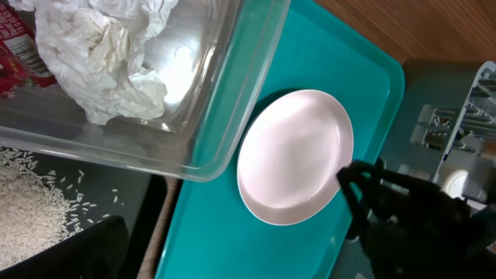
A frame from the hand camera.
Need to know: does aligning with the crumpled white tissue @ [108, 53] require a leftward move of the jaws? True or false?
True.

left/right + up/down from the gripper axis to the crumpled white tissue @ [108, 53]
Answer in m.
Left 0.101 meters, up 0.048 meters.

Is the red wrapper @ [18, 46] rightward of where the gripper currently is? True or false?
False.

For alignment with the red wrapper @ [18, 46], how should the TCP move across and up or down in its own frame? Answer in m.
Left 0.169 meters, up 0.053 meters.

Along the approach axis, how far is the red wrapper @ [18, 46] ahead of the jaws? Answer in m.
Approx. 0.125 meters.

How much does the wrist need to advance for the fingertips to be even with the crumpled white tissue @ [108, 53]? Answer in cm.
Approx. 12.0 centimeters.

